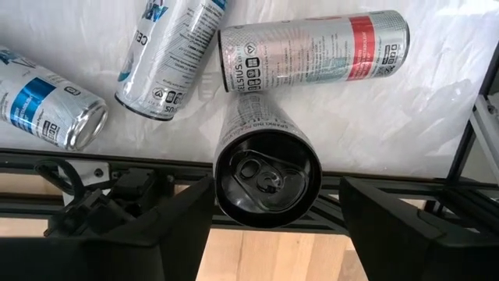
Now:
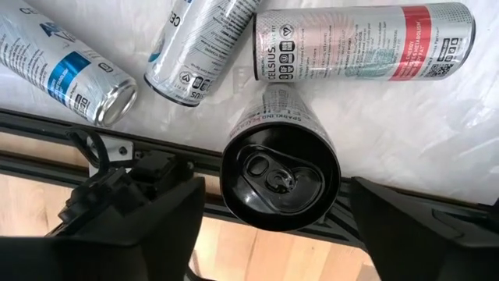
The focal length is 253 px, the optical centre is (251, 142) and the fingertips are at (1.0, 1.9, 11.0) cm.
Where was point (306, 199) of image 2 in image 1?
[292, 197]
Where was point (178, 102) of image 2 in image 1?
[153, 118]
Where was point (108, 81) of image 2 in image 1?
[77, 104]
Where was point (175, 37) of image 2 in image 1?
[144, 54]
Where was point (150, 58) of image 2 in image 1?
[119, 78]
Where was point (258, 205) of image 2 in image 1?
[249, 206]
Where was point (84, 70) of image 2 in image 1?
[50, 96]
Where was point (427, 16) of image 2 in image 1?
[370, 23]
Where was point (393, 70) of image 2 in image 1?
[348, 72]
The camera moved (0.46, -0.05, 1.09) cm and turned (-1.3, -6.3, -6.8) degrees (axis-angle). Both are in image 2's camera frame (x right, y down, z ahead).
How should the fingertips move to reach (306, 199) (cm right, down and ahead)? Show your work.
Same point in image 1: (292, 197)
Lens distortion: small
Without the rotation = (292, 197) rotated by (1.3, 6.3, 6.8) degrees = (314, 198)
Parallax in x = 314 − 306 = 8 px, too small to triangulate
Depth ≈ 12.0 cm
Right of the camera = (x − centre x) × depth ÷ focal length = (306 − 251) × 12.0 ÷ 253 = 2.6 cm
Down from the camera = (y − centre y) × depth ÷ focal length = (199 − 142) × 12.0 ÷ 253 = 2.7 cm
Offset = (right, down, depth) − fingertips = (2.6, 2.7, 12.0) − (1.0, 1.9, 11.0) = (1.6, 0.8, 1.0) cm
Would closing now pinch that exact spot? maybe
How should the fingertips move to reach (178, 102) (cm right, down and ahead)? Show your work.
Same point in image 1: (153, 118)
Lens distortion: small
Without the rotation = (153, 118) rotated by (1.3, 6.3, 6.8) degrees = (187, 104)
Parallax in x = 187 − 178 = 9 px, too small to triangulate
Depth ≈ 21.1 cm
Right of the camera = (x − centre x) × depth ÷ focal length = (178 − 251) × 21.1 ÷ 253 = -6.1 cm
Down from the camera = (y − centre y) × depth ÷ focal length = (102 − 142) × 21.1 ÷ 253 = -3.3 cm
Offset = (right, down, depth) − fingertips = (-6.1, -3.3, 21.1) − (1.0, 1.9, 11.0) = (-7.1, -5.2, 10.1) cm
Would closing now pinch that exact spot? no
